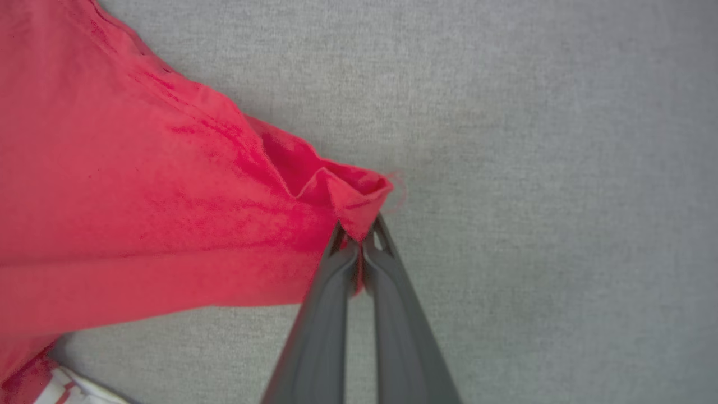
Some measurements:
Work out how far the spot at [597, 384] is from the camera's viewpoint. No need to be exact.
It's about 14 centimeters away.
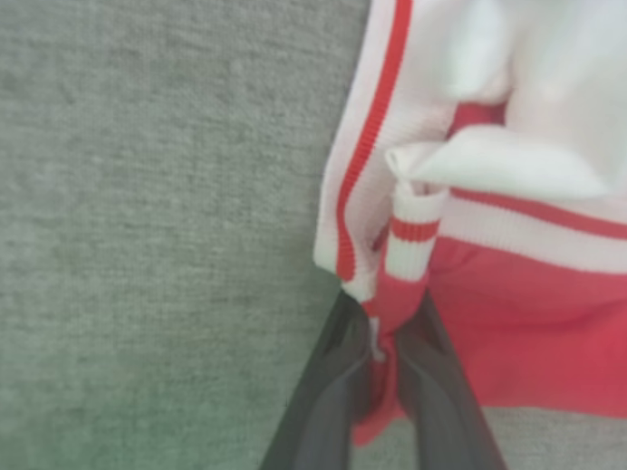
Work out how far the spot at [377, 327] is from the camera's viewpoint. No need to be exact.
It's about 8 centimeters away.
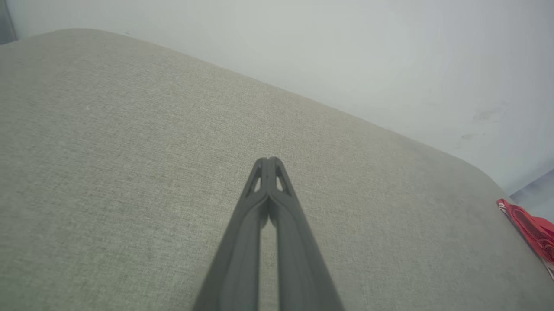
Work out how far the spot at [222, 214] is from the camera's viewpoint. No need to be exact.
It's about 19 centimeters away.
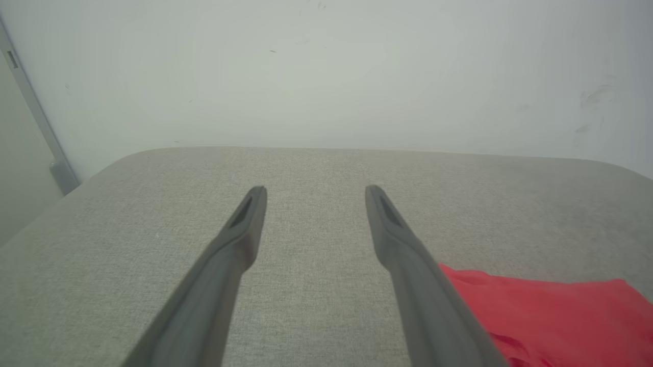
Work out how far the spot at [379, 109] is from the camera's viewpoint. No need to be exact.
It's about 63 centimeters away.
